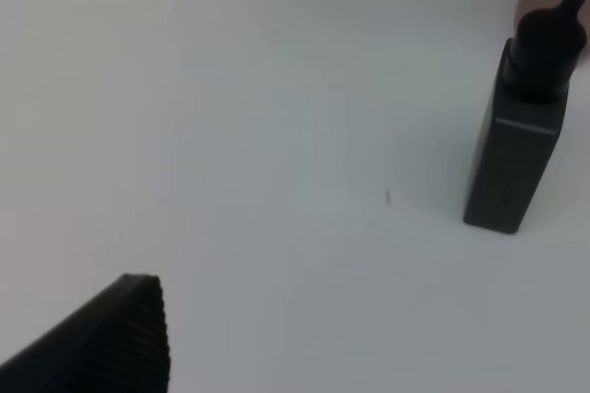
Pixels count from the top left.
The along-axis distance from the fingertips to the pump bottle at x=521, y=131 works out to 19.8 centimeters.
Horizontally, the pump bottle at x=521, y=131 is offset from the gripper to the right.
